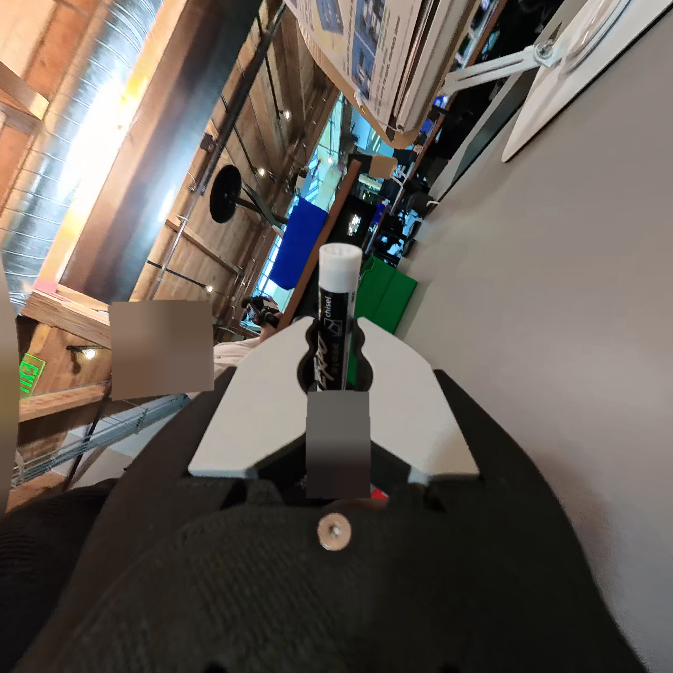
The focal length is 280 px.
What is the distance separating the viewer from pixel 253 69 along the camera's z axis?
360.8 centimetres

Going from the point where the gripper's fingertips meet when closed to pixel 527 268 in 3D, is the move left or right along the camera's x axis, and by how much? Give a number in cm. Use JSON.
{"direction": "right", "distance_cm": 14.9}

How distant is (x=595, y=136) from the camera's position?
208 millimetres

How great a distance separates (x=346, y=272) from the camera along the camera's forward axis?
0.12 metres

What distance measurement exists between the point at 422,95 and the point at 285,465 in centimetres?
38.6

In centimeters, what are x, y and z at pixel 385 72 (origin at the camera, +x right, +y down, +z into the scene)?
(5.5, -29.6, 31.7)

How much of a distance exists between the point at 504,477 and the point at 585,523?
0.09 metres

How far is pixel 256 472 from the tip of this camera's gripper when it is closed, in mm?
91

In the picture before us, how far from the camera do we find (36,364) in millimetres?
2312

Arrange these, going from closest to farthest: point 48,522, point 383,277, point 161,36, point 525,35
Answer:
point 48,522 < point 383,277 < point 525,35 < point 161,36

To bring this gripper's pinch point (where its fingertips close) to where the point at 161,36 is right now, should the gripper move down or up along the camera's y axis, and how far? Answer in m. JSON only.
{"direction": "up", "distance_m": 2.309}

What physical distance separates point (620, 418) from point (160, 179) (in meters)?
3.09

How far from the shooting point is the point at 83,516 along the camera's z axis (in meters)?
0.30

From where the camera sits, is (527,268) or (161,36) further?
(161,36)

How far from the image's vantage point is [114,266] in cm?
232.3

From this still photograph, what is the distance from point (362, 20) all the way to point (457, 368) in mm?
371

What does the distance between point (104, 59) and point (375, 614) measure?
2.74 metres

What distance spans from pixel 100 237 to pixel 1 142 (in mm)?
766

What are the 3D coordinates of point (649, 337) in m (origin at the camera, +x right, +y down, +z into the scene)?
(0.130, 0.001, 0.117)

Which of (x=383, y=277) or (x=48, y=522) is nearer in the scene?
(x=48, y=522)

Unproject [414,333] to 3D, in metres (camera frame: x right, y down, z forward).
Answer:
(0.119, -0.004, 0.434)

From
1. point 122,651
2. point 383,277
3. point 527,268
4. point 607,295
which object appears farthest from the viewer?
point 383,277

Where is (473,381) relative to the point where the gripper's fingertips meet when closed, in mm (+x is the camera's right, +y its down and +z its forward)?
(110, 43, 82)

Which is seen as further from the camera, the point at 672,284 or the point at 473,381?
the point at 473,381

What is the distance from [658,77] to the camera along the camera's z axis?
0.567 ft

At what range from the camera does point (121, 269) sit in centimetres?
233.6

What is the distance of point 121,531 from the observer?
53 millimetres
